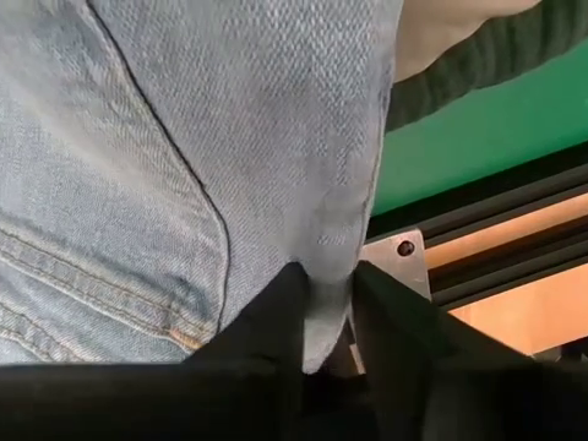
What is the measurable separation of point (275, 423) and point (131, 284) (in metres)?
0.137

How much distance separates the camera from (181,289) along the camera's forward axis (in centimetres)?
17.3

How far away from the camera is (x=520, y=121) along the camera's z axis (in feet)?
0.700

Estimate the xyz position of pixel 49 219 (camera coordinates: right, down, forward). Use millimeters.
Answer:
(-102, 0, 163)

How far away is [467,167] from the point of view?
8.74 inches

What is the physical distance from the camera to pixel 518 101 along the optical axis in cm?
20.7

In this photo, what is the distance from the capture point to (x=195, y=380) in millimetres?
34

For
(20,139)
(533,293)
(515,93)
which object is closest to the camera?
(20,139)

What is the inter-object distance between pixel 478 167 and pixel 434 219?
0.038 metres

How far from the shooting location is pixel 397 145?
20.8cm

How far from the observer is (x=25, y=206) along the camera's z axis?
0.160 meters

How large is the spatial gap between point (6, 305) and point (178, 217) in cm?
9.9

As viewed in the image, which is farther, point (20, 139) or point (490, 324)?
point (490, 324)

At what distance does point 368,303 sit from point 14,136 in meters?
0.141

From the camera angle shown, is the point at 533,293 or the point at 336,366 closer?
the point at 336,366

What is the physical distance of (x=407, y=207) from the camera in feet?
0.746

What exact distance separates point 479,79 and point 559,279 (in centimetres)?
17.9

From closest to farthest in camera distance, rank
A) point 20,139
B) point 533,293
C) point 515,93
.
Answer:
point 20,139 < point 515,93 < point 533,293

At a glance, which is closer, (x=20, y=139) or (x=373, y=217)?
(x=20, y=139)

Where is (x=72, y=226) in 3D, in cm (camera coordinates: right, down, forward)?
(-9.3, 0.2, 16.4)

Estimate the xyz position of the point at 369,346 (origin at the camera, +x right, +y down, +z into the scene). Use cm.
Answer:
(1.7, 2.9, 9.2)

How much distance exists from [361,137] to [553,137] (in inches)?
7.00

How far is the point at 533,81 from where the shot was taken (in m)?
0.203
